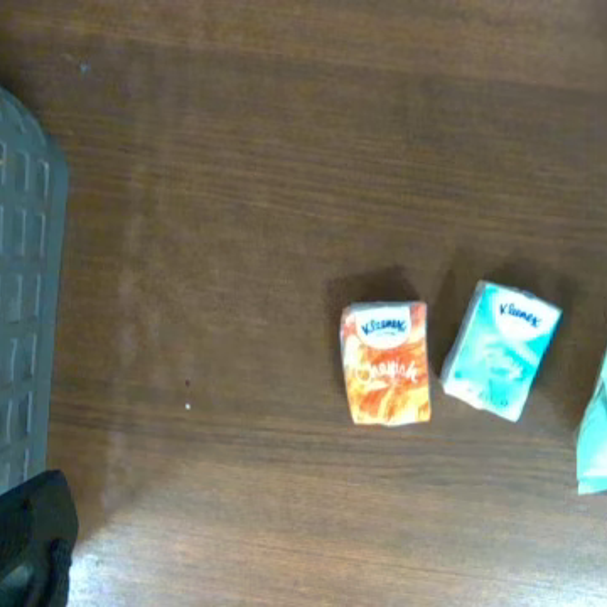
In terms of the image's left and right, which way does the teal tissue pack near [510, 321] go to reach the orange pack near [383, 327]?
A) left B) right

A) left

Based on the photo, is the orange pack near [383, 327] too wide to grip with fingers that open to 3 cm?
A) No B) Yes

B) Yes

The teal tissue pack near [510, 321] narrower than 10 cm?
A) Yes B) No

A) Yes

